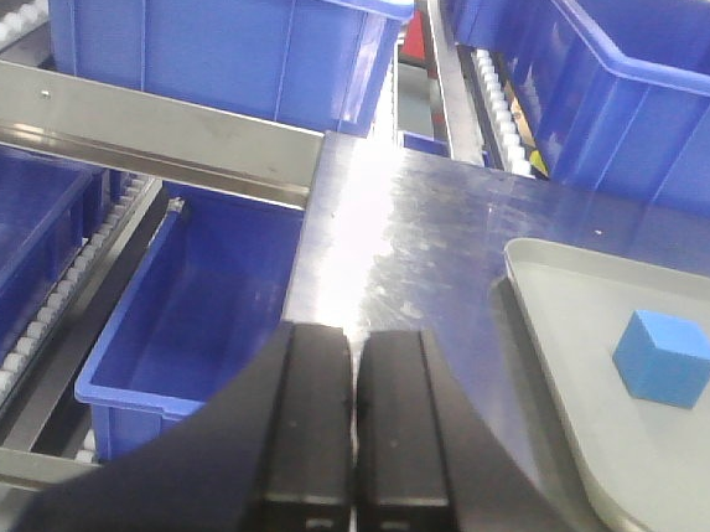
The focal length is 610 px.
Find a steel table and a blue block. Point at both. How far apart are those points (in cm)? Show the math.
Steel table: pixel (398, 227), depth: about 44.7 cm
Blue block: pixel (667, 355), depth: about 31.0 cm
Gap in the image plane: about 13.8 cm
Depth gap = 44.7 - 31.0 = 13.7 cm
Straight-line distance = sqrt(gap in the image plane^2 + depth gap^2) = sqrt(13.8^2 + 13.7^2) = 19.4 cm
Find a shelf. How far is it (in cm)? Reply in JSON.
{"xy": [139, 133], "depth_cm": 61.2}
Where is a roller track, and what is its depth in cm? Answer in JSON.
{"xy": [26, 339], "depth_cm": 96.3}
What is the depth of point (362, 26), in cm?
54.8
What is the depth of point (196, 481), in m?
0.07
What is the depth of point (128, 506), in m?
0.06
